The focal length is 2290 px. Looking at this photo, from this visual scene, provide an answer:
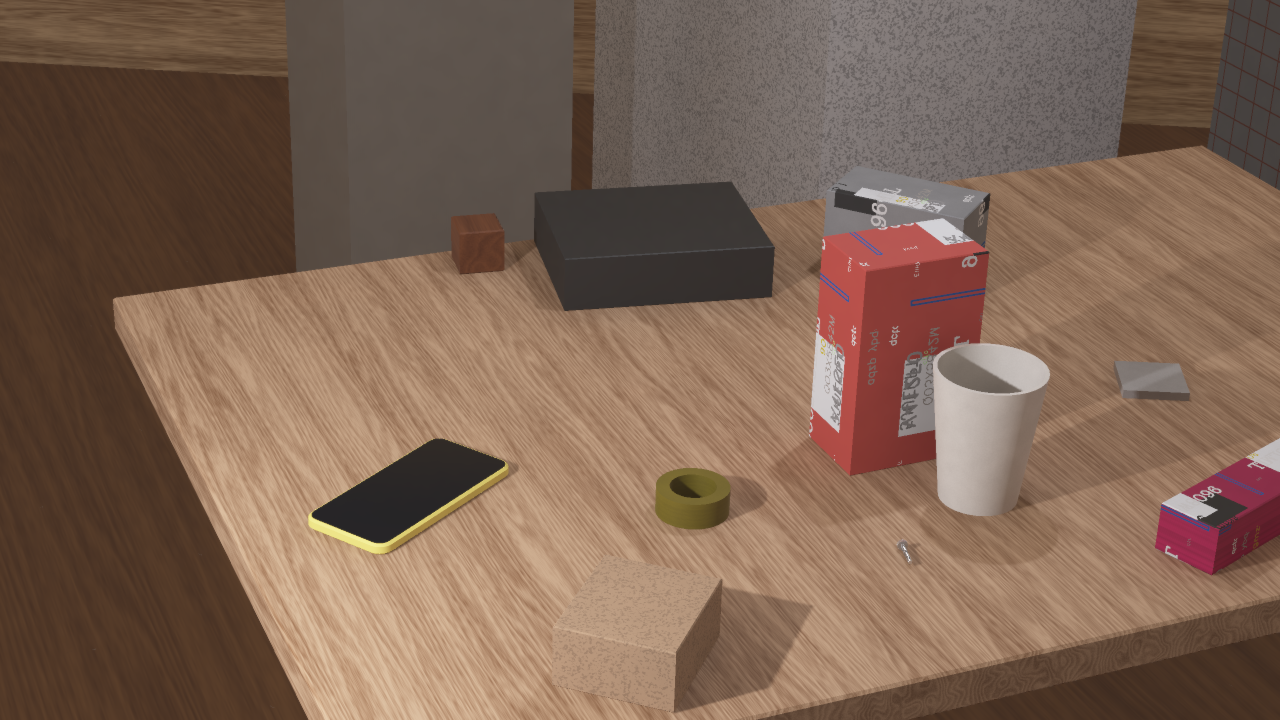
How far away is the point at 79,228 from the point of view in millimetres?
3946

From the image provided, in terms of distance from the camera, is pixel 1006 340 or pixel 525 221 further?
pixel 525 221

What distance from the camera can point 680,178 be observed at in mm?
3695

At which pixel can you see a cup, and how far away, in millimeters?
(985, 424), 1518 millimeters

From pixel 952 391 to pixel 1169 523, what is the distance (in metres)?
0.167

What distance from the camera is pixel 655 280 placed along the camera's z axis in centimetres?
183.7

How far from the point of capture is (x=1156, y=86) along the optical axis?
4523 millimetres

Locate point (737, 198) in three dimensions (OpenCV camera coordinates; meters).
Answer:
(0.082, -0.136, 1.934)

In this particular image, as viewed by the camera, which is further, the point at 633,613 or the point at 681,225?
the point at 681,225

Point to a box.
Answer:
[637, 633]

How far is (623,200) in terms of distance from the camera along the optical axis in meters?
1.923

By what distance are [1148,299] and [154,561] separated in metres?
1.554

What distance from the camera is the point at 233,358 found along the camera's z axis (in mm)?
1740

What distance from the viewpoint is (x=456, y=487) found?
155.7 centimetres

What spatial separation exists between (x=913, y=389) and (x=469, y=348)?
1.204 feet

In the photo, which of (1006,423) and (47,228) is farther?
(47,228)

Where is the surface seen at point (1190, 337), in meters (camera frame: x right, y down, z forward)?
(0.438, -0.018, 1.822)

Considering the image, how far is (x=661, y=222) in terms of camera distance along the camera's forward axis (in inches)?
74.13

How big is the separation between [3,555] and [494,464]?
62.58 inches
